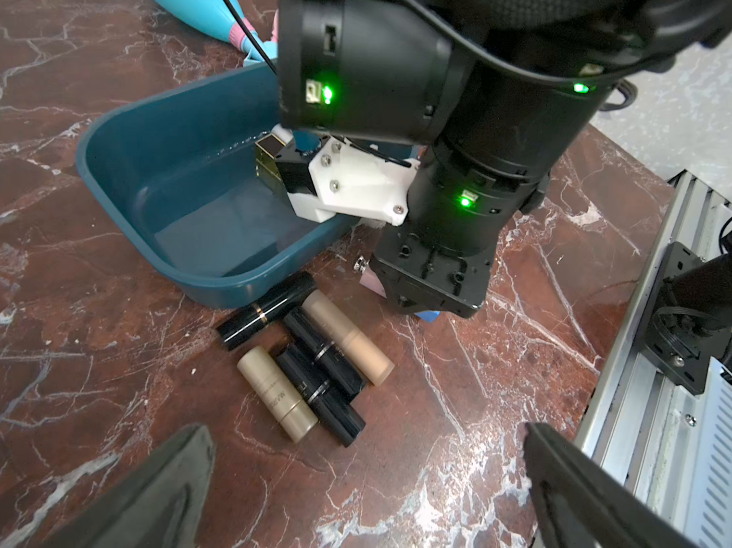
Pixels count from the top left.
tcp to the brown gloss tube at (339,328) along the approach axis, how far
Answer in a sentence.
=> Counting only the direction the gripper points, the brown gloss tube at (339,328) is ahead of the jaw tips by 13.8 centimetres.
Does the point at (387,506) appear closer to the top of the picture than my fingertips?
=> No.
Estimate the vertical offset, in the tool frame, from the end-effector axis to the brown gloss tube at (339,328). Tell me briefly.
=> Move the gripper 7.1 centimetres down.
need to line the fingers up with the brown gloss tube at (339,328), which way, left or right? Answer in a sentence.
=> To bring the tool in line with the brown gloss tube at (339,328), nudge it left.
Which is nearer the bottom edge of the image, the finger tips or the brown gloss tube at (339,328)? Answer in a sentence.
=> The finger tips are nearer the bottom of the image than the brown gloss tube at (339,328).
